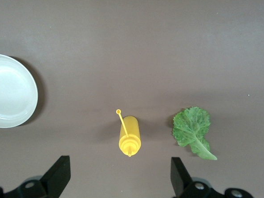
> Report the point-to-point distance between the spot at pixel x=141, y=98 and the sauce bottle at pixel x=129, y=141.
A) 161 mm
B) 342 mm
A)
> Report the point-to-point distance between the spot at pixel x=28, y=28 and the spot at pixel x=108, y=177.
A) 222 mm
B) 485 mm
B)
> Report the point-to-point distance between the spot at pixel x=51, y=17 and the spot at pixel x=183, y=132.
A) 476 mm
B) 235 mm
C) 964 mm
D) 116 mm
A)
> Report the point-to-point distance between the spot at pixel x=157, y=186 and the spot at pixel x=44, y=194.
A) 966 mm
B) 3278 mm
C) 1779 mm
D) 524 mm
D)
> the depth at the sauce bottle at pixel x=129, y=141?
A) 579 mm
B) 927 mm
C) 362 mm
C)
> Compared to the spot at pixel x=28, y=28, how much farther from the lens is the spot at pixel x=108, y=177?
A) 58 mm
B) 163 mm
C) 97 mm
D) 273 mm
C)
